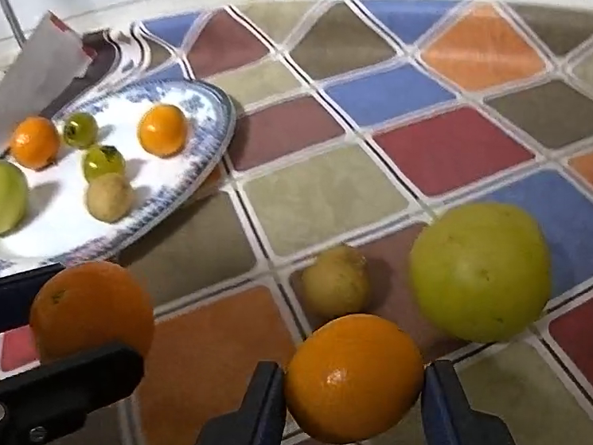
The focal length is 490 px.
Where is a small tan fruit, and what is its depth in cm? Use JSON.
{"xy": [335, 282], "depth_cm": 17.9}
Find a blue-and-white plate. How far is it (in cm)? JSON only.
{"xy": [56, 231], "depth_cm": 25.8}
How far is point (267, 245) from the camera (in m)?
0.226
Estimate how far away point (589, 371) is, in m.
0.159
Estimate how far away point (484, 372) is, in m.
0.166
